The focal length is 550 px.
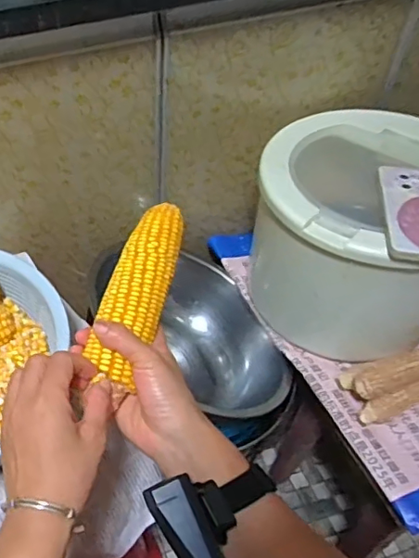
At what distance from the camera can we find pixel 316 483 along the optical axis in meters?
1.044

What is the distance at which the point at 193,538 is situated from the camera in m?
0.365

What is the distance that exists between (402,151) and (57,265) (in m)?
0.499

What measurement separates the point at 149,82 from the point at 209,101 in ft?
0.307

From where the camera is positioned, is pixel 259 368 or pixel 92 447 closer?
pixel 92 447

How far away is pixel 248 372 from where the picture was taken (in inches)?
30.42

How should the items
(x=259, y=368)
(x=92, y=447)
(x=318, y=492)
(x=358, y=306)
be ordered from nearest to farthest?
1. (x=92, y=447)
2. (x=358, y=306)
3. (x=259, y=368)
4. (x=318, y=492)

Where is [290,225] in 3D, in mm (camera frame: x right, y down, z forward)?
(88, -60, 654)

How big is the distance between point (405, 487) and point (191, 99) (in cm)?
52.9

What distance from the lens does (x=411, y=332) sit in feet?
2.492

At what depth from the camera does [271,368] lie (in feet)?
2.539

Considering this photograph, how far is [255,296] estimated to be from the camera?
82.1cm

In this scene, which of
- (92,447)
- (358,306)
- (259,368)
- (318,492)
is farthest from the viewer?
(318,492)

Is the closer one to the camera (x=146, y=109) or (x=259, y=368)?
(x=146, y=109)

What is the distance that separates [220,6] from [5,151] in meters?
0.302

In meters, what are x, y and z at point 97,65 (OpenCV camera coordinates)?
(-0.132, -0.246, 0.626)

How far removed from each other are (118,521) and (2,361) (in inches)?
8.39

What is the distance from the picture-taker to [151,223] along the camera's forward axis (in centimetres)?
49.5

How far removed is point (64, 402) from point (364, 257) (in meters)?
0.376

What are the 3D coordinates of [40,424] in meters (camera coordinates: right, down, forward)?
(-0.117, 0.100, 0.358)

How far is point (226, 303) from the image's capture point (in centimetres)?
84.0

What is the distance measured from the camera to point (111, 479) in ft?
1.878
